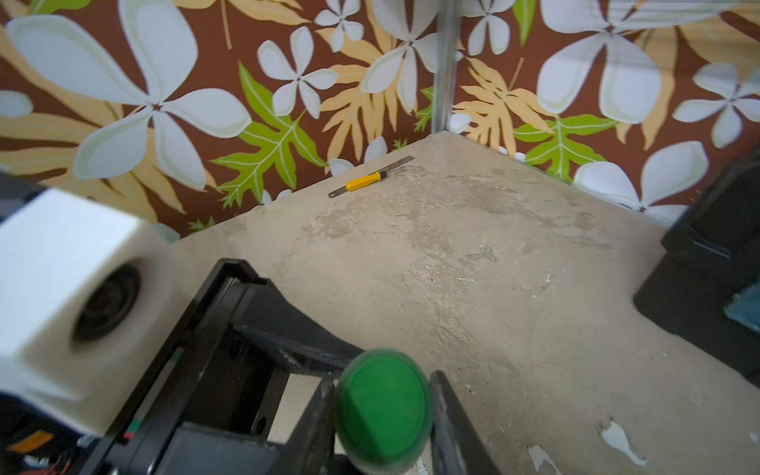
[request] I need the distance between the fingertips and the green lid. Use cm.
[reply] Around 1.3 cm
